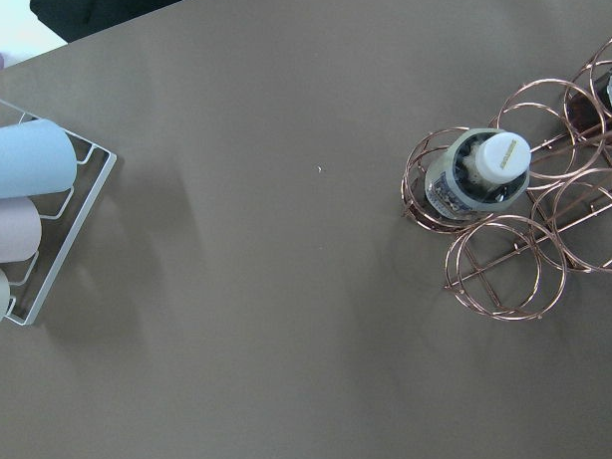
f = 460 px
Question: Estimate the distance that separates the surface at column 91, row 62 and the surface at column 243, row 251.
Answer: 0.308 meters

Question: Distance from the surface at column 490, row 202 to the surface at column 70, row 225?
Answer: 0.469 meters

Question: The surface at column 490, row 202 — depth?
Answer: 0.325 meters

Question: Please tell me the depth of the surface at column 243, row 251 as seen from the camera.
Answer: 0.523 meters

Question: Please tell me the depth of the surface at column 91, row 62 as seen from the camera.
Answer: 0.575 meters

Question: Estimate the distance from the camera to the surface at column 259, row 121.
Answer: 0.538 meters

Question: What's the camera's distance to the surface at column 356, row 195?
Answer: 0.513 meters

